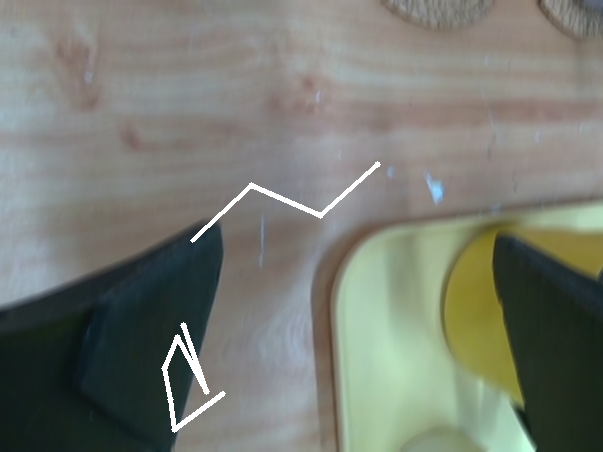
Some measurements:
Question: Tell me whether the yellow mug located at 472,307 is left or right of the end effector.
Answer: right

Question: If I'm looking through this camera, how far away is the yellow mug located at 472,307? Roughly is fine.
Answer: 22 centimetres

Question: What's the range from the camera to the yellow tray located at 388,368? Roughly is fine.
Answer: 22 centimetres

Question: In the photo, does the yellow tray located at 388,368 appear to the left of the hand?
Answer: no

